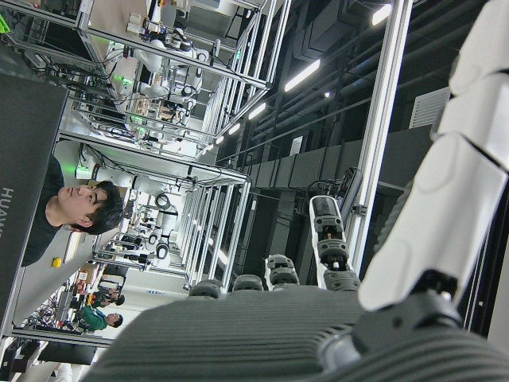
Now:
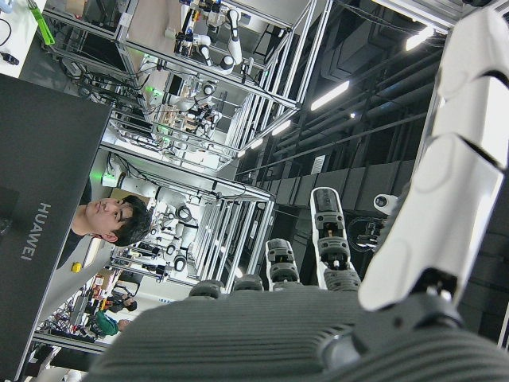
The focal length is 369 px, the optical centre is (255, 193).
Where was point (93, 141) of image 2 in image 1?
[51, 123]
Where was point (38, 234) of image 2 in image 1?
[3, 218]
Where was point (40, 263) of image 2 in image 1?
[7, 248]
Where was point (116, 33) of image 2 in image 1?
[77, 20]
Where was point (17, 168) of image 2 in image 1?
out of view
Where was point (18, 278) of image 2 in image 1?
out of view
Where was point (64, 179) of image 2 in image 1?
[24, 163]
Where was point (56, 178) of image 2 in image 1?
[17, 162]
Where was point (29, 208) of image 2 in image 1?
out of view
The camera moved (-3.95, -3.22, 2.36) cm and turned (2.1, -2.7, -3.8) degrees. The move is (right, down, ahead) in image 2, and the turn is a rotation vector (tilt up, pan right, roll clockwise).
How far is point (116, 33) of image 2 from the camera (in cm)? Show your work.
Match in image 1: (77, 20)
Lens distortion: small
Without the rotation = (77, 20) rotated by (-2.1, 2.7, 3.8) degrees = (112, 29)
Disparity in x = 112 - 116 = -4 px, too small to triangulate
Depth ≈ 218.0 cm
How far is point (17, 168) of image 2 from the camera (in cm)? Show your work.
Match in image 1: out of view, so can't triangulate
Depth ≈ 68.1 cm
